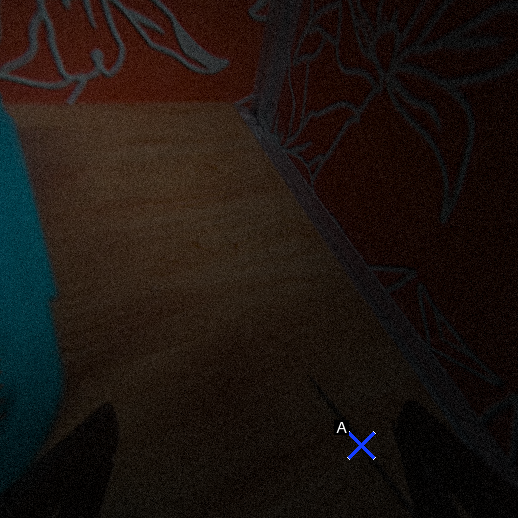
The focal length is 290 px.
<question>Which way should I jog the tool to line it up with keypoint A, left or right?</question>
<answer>Right</answer>
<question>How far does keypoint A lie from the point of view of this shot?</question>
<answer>8.2 inches</answer>
